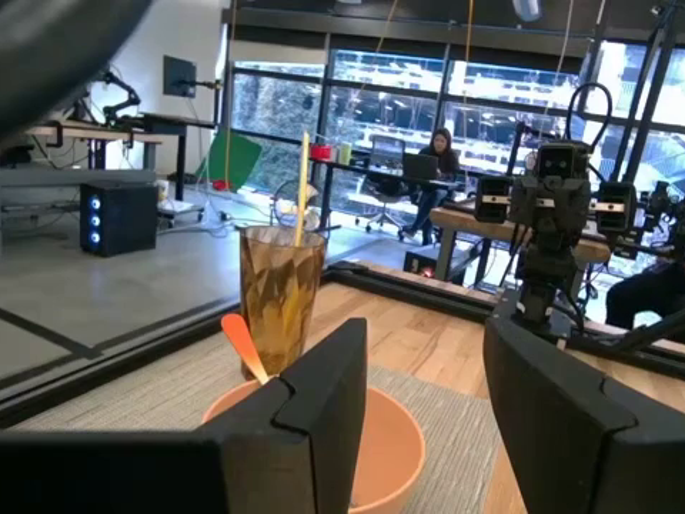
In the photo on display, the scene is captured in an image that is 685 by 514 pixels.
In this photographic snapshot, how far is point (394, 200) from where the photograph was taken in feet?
15.054

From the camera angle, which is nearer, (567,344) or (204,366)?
(204,366)

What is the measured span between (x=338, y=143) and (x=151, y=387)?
4.710 m

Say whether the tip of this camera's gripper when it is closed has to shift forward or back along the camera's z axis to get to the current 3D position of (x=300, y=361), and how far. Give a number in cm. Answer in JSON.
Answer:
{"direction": "back", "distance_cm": 2.7}

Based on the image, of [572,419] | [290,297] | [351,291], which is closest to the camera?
[572,419]

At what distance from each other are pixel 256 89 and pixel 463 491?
5.506 metres

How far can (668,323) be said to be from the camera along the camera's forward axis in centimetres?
62.9

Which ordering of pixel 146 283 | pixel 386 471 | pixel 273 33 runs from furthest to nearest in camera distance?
1. pixel 273 33
2. pixel 146 283
3. pixel 386 471

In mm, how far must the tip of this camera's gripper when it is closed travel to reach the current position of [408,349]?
525

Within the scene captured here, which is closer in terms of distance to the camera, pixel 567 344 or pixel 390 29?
pixel 567 344

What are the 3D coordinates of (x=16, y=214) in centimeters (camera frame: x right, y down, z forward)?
(-213.2, -27.7, 323.9)

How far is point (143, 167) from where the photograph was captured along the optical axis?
3810 millimetres

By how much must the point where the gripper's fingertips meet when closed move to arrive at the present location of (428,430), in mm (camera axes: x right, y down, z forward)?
(64, 149, 335)

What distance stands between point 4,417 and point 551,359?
451mm

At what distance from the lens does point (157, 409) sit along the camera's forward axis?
42.9cm

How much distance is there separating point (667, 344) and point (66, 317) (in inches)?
99.17

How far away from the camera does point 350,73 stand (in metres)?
4.894

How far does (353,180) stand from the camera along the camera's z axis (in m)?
4.806

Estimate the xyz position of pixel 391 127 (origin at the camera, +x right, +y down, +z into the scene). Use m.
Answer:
(0.520, -1.342, 4.789)

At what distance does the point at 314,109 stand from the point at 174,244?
7.328 ft

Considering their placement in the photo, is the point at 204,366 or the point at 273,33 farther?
the point at 273,33

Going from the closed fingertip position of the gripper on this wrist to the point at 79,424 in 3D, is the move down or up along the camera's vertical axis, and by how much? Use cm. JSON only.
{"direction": "down", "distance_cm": 11.7}

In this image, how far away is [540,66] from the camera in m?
4.102

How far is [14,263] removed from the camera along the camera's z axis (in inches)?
117.55

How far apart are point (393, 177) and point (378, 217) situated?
1.939ft

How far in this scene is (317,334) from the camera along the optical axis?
0.629m

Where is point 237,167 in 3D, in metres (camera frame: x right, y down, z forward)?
(-1.172, -1.012, 5.389)
